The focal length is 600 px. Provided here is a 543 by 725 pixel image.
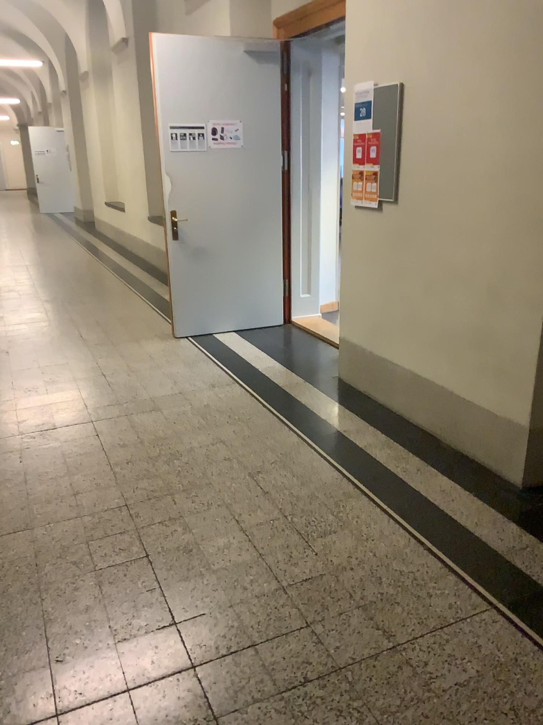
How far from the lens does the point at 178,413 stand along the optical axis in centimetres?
365

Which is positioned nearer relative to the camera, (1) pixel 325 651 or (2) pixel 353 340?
(1) pixel 325 651

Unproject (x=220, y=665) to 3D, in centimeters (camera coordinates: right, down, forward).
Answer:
(-15, 95, 184)

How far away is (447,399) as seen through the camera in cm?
319

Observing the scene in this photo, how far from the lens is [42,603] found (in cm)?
211

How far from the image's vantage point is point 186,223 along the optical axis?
4.92 m

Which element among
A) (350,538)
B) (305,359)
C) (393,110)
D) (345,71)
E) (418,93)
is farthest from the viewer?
(305,359)

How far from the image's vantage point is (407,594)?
2.11m

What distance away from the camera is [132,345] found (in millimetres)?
4883

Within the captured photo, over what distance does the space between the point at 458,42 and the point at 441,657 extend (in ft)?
8.30

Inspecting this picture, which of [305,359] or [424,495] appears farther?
[305,359]

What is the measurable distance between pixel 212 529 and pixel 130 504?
1.44 ft

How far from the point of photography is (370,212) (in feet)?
11.8

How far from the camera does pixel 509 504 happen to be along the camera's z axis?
2627 mm

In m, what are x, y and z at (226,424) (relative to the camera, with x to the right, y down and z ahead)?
(-0.26, 0.41, 3.50)

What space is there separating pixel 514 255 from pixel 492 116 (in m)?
0.61

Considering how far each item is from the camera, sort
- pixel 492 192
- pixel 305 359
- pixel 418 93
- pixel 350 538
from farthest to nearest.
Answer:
pixel 305 359 > pixel 418 93 > pixel 492 192 > pixel 350 538

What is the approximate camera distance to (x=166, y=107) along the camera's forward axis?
4695 millimetres

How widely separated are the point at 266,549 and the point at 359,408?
1.54 m

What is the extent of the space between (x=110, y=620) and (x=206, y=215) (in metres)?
3.59

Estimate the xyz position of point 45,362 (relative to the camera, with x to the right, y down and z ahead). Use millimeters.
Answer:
(-1700, 60, 4531)

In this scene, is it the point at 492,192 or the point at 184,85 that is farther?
the point at 184,85

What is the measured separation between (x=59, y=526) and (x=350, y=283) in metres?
2.31
